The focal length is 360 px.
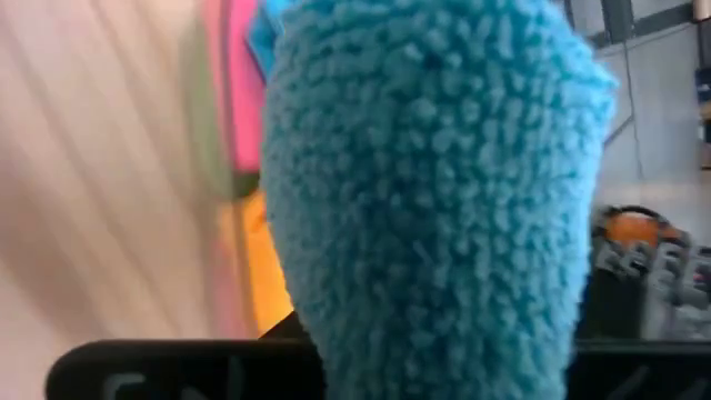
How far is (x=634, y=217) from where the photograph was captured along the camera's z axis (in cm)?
252.5

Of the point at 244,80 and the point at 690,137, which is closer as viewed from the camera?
the point at 244,80

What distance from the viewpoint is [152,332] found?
0.659 feet

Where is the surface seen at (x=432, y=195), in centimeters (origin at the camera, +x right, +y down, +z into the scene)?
(1.2, -0.1, 5.3)

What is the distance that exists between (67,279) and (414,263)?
198mm

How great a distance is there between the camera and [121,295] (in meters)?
0.192

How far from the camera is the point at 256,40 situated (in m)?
0.240

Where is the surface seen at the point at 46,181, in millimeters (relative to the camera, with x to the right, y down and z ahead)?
(-150, -10, 174)

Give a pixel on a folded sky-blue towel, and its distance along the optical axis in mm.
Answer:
(432,177), 53 mm

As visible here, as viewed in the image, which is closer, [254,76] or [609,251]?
[254,76]

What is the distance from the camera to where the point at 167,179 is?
0.682 ft

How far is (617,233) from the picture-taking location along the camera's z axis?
8.048 ft

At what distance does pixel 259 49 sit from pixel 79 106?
110 mm

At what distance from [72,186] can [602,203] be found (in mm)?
3139

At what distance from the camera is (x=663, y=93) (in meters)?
3.163

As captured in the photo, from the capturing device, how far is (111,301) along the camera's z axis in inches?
7.44

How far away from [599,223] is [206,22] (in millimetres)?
3027

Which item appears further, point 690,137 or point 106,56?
point 690,137
